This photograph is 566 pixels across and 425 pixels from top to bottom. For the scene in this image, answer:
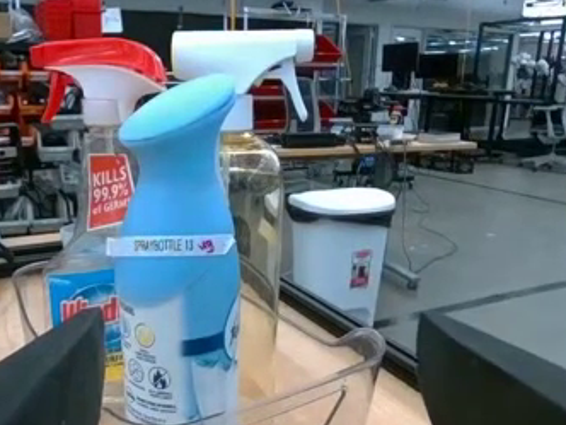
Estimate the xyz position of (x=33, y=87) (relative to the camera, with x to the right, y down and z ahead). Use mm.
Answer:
(-1012, -506, 2136)

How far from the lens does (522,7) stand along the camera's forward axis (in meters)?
6.218

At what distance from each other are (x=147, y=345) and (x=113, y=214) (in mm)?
160

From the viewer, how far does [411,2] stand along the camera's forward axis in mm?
5915

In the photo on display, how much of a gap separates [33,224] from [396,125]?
197.4cm

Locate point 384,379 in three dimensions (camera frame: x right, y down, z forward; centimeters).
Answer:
(8.6, 14.5, 48.2)

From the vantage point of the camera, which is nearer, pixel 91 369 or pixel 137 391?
pixel 91 369

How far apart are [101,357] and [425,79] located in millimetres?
6049

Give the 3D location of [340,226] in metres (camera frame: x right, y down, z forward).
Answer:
(0.218, 0.056, 2.230)

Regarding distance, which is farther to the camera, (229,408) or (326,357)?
(326,357)

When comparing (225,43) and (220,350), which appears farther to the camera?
(225,43)

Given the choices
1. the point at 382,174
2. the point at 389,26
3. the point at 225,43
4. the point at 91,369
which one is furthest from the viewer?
the point at 389,26

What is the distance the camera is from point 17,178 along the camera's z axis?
2.204m

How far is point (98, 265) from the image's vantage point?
37.9cm

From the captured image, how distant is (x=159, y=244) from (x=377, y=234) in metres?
2.136

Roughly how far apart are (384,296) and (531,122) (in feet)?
13.741

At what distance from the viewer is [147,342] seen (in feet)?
0.794

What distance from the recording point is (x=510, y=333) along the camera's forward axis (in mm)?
2510

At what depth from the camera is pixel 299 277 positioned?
231.9cm

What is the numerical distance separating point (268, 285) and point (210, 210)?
0.128 metres

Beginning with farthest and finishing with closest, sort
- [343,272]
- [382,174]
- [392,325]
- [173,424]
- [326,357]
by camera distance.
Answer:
[382,174]
[392,325]
[343,272]
[326,357]
[173,424]

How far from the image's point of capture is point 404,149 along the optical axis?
2.835 m

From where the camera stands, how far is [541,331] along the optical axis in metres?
2.544
